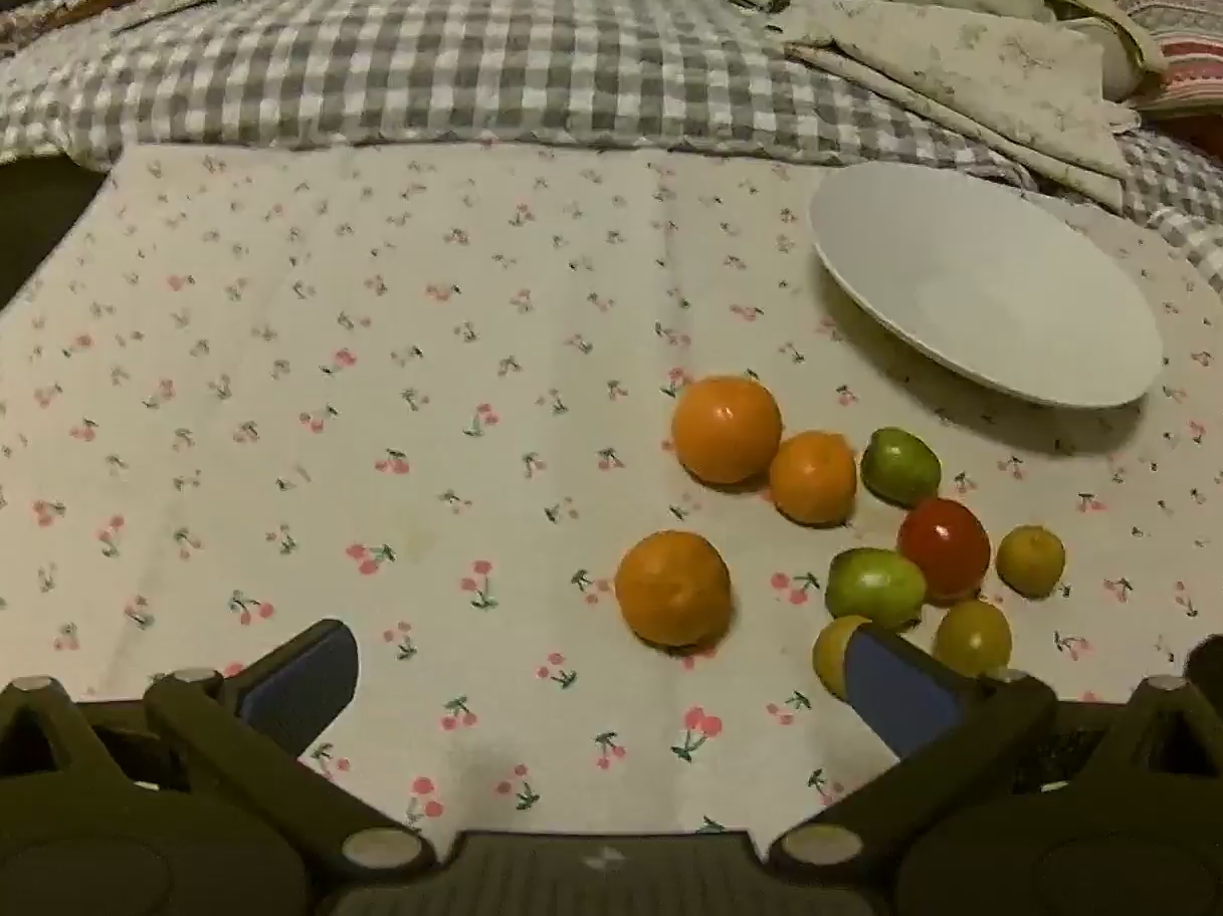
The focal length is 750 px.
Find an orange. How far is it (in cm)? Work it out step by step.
Position in the image: (725, 418)
Opposite edges: (726, 376), (726, 484)
Size in the image = 484 - 376 = 108 px
Real size: about 3.8 cm
Distance = focal length * real size / size in the image = 750 * 3.8 / 108 = 26.4 cm
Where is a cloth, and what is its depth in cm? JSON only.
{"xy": [379, 391], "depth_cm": 26.0}
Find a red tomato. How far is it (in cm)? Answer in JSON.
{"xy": [943, 536], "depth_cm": 24.1}
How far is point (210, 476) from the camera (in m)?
0.22
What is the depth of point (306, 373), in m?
0.26
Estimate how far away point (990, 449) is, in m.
0.33
